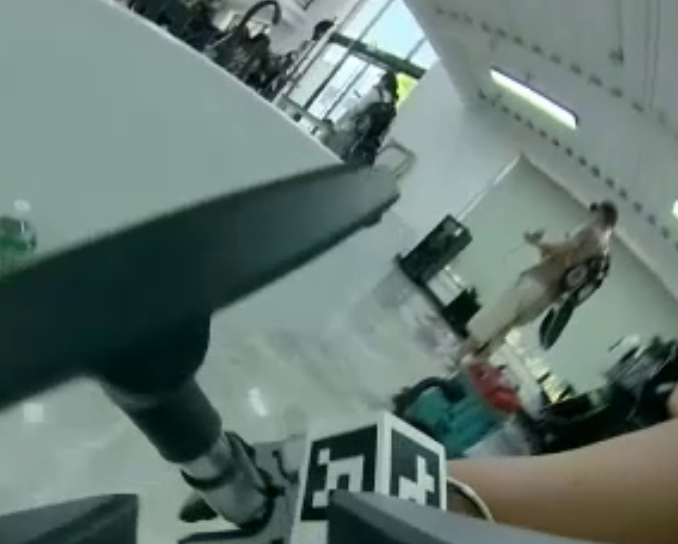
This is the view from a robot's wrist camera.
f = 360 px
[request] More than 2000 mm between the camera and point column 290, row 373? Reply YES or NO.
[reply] NO.
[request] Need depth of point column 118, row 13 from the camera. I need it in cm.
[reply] It's 43.9 cm away.
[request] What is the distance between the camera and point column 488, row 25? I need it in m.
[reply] Roughly 4.051 m.
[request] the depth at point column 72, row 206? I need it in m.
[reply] 0.590 m or so.
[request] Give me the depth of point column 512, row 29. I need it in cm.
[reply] Approximately 380.2 cm.
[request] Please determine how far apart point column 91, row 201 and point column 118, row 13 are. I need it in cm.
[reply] roughly 35.8 cm
